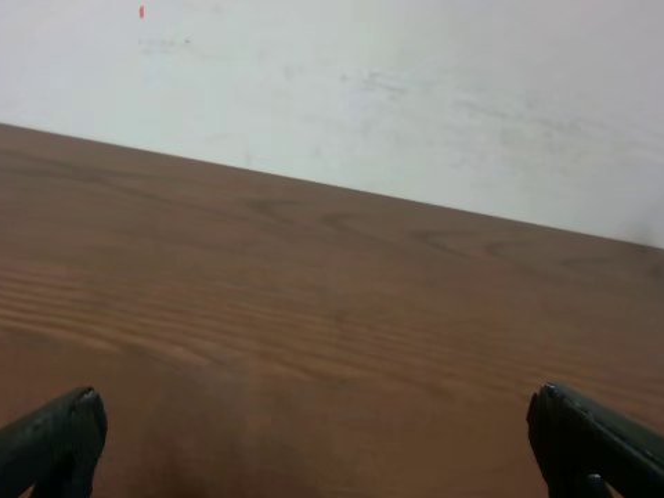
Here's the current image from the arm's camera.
Input: i need the depth for the spot at pixel (204, 227)
Output: Estimated at 18.1 inches.
Input: i need the depth for the spot at pixel (61, 289)
Output: Estimated at 13.4 inches.
Input: i need the depth for the spot at pixel (549, 410)
Output: Estimated at 3.5 inches.
Input: i need the depth for the spot at pixel (653, 217)
Output: Estimated at 26.1 inches.
